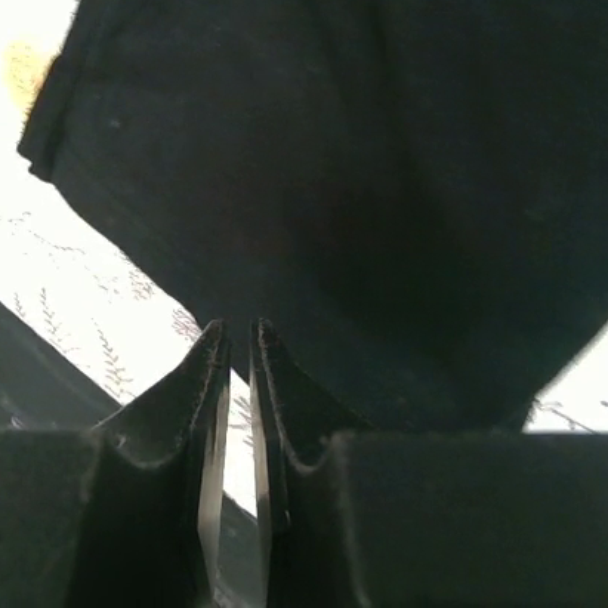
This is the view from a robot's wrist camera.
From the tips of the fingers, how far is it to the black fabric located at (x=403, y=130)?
That's about 0.069 metres.

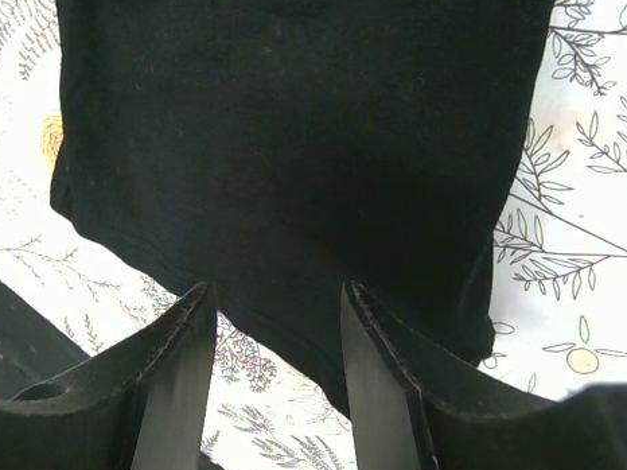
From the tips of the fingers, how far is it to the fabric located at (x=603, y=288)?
That's about 0.097 metres.

